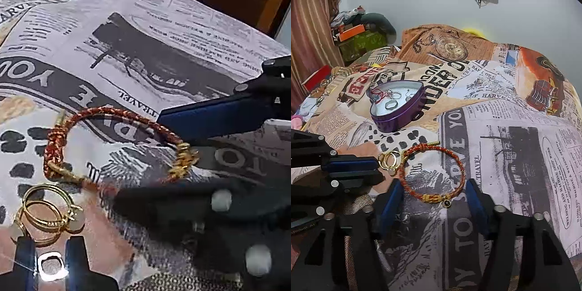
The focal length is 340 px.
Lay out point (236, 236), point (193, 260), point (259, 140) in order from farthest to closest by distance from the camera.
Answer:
1. point (259, 140)
2. point (193, 260)
3. point (236, 236)

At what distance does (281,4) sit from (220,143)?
1.14 metres

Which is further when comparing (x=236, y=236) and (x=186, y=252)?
(x=186, y=252)

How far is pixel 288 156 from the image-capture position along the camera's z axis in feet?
0.58

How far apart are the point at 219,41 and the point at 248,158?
0.16m

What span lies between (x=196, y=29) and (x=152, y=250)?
23.6cm

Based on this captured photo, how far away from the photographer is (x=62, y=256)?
0.359 feet

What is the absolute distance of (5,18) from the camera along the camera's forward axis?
23.0 centimetres

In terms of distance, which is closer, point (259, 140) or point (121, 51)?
point (259, 140)

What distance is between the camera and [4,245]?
4.23 inches

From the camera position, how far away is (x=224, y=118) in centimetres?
15.9

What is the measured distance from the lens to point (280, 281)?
75 mm

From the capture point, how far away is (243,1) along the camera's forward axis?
5.815 feet

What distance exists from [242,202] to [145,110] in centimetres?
9.3

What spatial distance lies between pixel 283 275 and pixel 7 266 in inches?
3.36

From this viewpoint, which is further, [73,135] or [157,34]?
[157,34]

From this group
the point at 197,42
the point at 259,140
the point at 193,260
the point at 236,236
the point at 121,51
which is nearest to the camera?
the point at 236,236

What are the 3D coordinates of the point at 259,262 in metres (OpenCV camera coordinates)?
(0.031, 0.029, 0.081)

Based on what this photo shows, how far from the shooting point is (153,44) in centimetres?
25.9

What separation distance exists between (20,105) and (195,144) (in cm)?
8.7

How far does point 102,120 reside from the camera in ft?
0.54

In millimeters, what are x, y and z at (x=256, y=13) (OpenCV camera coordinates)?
(650, -715, 1740)

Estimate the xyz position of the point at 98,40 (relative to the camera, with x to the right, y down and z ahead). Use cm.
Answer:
(-2.9, -7.1, 22.5)
